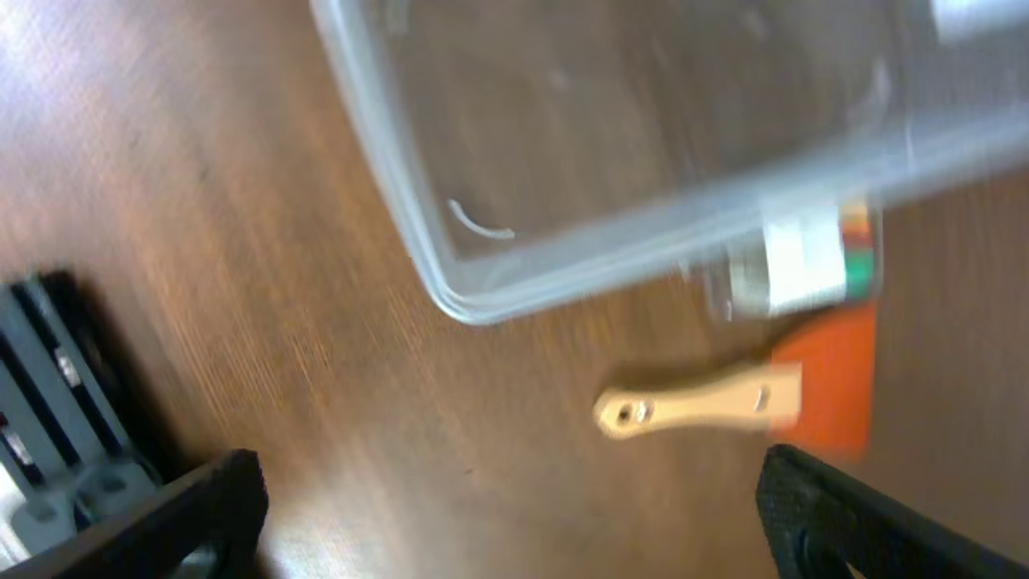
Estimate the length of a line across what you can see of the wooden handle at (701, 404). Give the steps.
True span ≈ 13.2 cm
Edge pixels: (595, 417), (801, 393)
Span in the image = √((801 - 595)² + (417 - 393)²) = 207 px
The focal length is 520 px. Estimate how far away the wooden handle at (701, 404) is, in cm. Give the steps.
Distance from the camera = focal length · true span / span in the image = 520 · 13.2 / 207 = 33.2 cm
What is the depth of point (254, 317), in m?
0.284
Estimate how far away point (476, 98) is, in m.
0.282
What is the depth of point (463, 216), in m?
0.291
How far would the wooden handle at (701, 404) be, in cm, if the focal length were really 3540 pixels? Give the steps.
Distance from the camera = focal length · true span / span in the image = 3540 · 13.2 / 207 = 225.7 cm
